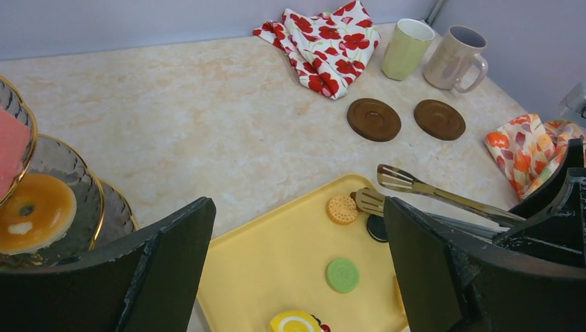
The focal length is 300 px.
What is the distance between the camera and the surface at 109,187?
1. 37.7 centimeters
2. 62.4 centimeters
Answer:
1
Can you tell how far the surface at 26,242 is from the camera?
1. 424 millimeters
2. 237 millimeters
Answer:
2
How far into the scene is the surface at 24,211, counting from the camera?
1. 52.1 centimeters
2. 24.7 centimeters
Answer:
2
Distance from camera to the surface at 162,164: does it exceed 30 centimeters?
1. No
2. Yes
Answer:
2
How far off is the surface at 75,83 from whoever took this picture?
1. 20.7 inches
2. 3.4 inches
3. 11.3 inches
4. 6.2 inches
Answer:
1
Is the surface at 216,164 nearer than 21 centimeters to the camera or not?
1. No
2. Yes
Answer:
1
